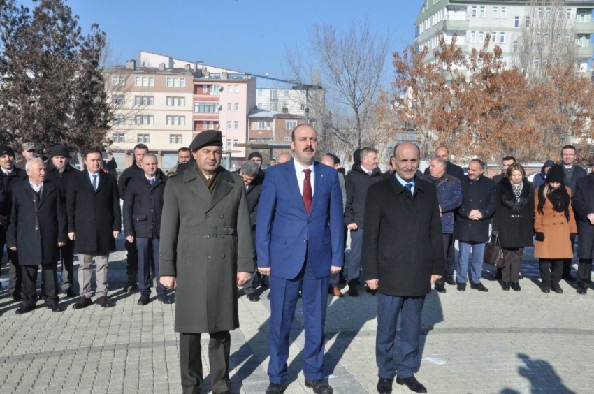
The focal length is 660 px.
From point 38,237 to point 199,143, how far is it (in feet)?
14.5

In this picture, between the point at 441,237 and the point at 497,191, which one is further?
the point at 497,191

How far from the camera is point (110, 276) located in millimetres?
11562

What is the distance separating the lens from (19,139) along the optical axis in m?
22.3

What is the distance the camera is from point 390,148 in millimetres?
34969

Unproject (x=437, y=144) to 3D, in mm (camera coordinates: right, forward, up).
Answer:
(6239, 29234, 2307)

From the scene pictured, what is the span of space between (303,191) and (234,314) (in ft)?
3.95

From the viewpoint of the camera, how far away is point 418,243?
570 centimetres

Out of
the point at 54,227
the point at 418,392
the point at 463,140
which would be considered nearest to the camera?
the point at 418,392

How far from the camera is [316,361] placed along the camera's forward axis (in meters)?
5.64

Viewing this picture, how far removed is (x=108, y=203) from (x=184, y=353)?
175 inches

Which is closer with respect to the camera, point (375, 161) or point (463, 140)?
point (375, 161)

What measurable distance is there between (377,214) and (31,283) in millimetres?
5360

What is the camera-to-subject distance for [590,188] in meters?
10.5

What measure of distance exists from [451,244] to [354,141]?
1021 inches

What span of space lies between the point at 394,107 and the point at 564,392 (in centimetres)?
2378

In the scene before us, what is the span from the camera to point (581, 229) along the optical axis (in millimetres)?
10664

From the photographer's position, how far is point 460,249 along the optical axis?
412 inches

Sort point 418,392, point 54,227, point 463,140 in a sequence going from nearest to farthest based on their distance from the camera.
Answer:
point 418,392
point 54,227
point 463,140

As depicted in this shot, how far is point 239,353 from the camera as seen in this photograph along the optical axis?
6742 mm

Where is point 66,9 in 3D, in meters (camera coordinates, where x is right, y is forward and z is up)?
(-8.52, 24.42, 6.95)

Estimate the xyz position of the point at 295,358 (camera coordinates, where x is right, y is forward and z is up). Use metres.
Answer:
(-0.02, 6.52, -1.59)

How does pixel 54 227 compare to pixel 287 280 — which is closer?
pixel 287 280
